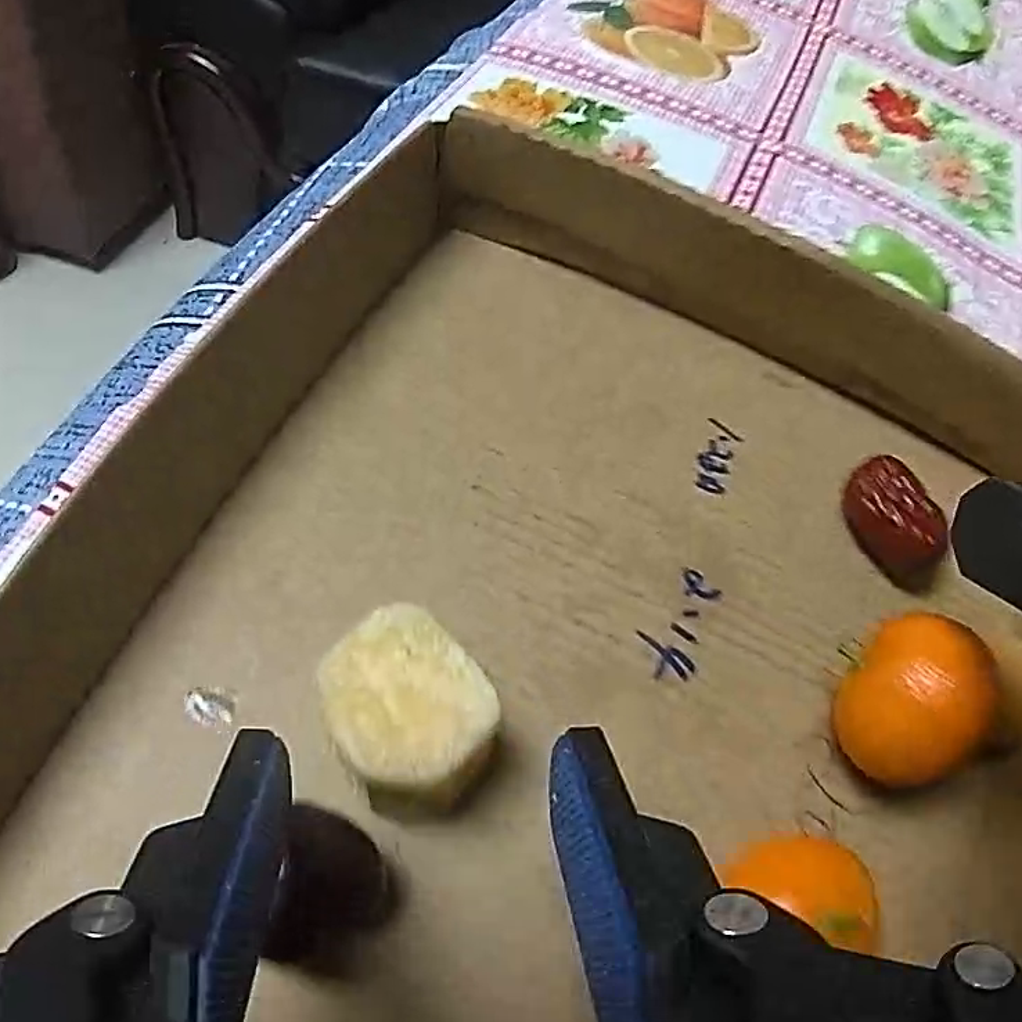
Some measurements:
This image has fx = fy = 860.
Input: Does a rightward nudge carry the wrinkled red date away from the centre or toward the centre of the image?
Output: away from the centre
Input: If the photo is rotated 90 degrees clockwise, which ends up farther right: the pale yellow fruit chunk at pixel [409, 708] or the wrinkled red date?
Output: the wrinkled red date
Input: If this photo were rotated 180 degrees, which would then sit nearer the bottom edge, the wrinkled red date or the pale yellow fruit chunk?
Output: the wrinkled red date
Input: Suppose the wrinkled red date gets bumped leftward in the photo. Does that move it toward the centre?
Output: yes
